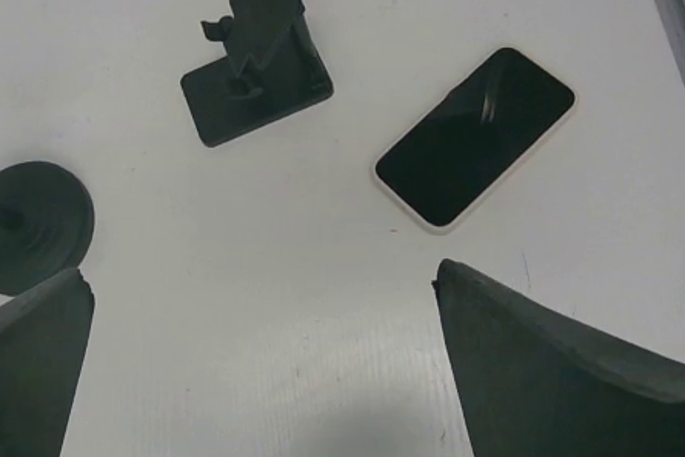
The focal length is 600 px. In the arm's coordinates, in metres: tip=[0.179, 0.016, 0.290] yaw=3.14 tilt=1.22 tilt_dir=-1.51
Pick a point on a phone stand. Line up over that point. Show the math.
Phone stand: pixel (28, 225)
Going straight down, the gripper lands at: (339, 359)
Error right in the picture ≈ -0.236 m
Error up in the picture ≈ 0.104 m
Picture right, in the arm's axes = (cos(yaw), sin(yaw)) = (cos(3.14), sin(3.14)) = (-1.000, 0.002)
Picture up, in the arm's axes = (-sin(yaw), cos(yaw)) = (-0.002, -1.000)
Move = error right × picture right + error up × picture up = -0.236 × (-1.000, 0.002) + 0.104 × (-0.002, -1.000) = (0.236, -0.104) m
Target = tip + move = (0.179, 0.016) + (0.236, -0.104) = (0.415, -0.088) m
Distance to move = √(0.236² + (-0.104)²) = 0.258 m
Lined up already (within 0.02 m)? 0.258 ≥ 0.02, so no
